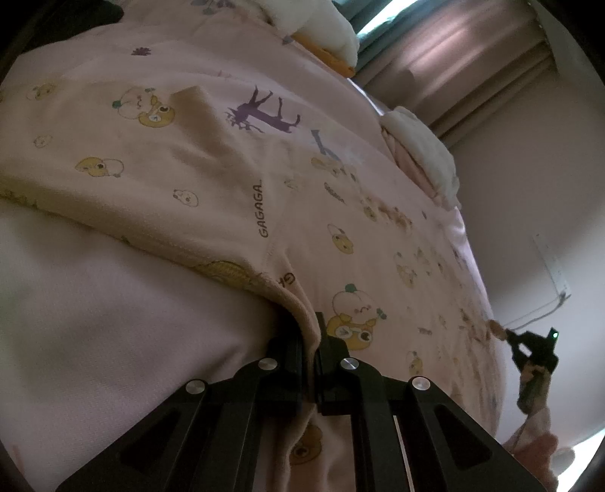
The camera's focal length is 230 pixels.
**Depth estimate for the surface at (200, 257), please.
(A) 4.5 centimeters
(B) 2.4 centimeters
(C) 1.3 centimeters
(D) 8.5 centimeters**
D

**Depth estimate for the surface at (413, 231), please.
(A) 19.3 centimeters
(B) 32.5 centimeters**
B

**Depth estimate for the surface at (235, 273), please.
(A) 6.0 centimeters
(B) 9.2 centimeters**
B

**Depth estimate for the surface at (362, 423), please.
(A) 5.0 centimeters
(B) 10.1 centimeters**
A

